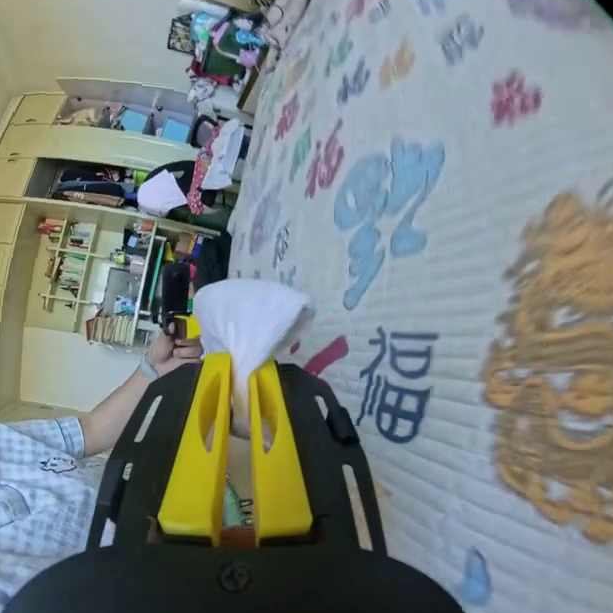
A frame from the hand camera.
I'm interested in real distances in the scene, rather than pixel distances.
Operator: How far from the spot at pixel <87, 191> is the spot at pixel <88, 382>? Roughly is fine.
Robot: ~1.90 m.
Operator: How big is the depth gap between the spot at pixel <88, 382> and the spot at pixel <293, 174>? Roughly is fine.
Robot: ~1.72 m.
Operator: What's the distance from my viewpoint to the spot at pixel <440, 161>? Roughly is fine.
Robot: ~0.21 m.
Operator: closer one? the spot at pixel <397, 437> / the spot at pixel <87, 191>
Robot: The spot at pixel <397, 437>.
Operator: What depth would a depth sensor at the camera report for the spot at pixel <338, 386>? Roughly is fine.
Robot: ~0.26 m.
